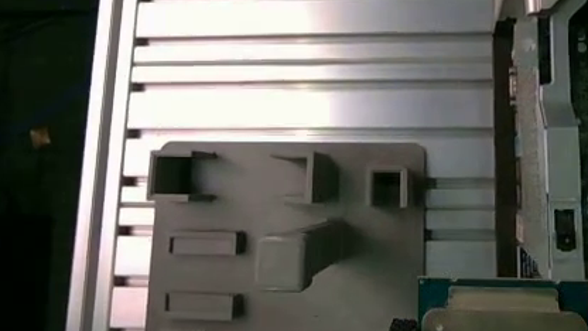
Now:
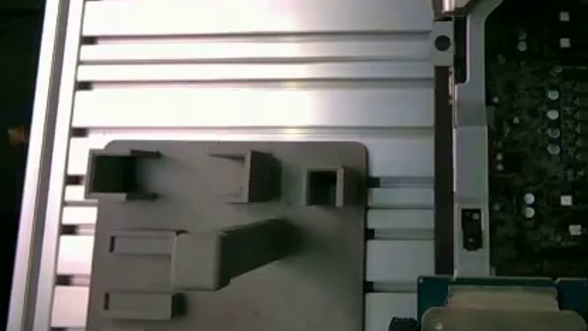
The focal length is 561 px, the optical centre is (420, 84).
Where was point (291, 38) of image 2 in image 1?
[348, 40]
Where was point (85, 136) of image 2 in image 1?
[139, 137]
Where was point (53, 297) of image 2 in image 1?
[110, 298]
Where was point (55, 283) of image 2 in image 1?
[113, 284]
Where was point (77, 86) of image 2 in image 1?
[131, 88]
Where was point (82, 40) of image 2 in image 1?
[136, 41]
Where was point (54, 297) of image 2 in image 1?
[112, 298]
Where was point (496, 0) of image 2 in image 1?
[580, 1]
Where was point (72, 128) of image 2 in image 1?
[127, 129]
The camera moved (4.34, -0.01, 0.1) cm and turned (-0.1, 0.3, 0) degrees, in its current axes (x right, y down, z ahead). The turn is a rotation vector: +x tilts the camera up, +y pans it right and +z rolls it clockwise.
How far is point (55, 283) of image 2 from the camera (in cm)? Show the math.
Same point in image 1: (113, 284)
Lens distortion: small
With the camera's turn undone = (113, 284) rotated by (0.1, -0.3, 0) degrees = (109, 283)
Shift in x = 109 - 55 = 54 px
Pixels from centre = 109 - 420 = -311 px
Depth = (focal length * move right - pixels from centre * move ahead) / shift = (561 * 4.34 - (-311) * 0.1) / 54 = (2434.74 - (-31.1)) / 54 = 2465.84 / 54 = 45.7 cm
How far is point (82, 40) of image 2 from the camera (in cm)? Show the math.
Same point in image 1: (136, 41)
Lens distortion: small
With the camera's turn undone = (136, 41) rotated by (0.1, -0.3, 0) degrees = (132, 40)
Shift in x = 132 - 82 = 50 px
Pixels from centre = 132 - 420 = -288 px
Depth = (focal length * move right - pixels from centre * move ahead) / shift = (561 * 4.34 - (-288) * 0.1) / 50 = (2434.74 - (-28.8)) / 50 = 2463.54 / 50 = 49.3 cm
